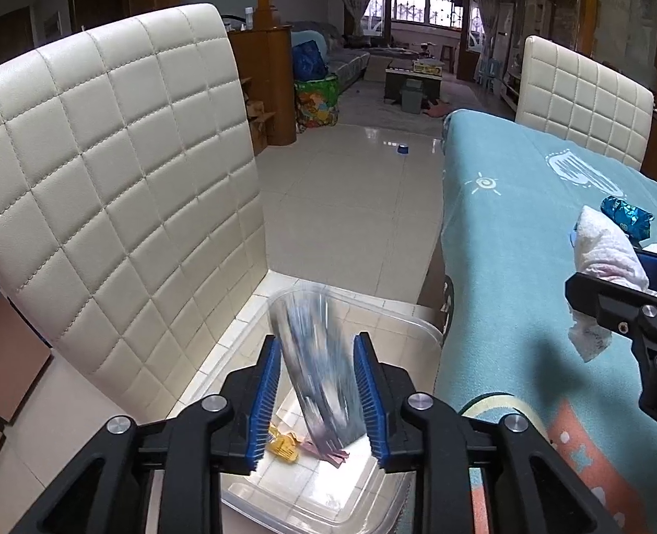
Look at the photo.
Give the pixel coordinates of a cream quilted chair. (108, 168)
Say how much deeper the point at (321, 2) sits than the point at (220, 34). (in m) I'd say 3.631 m.
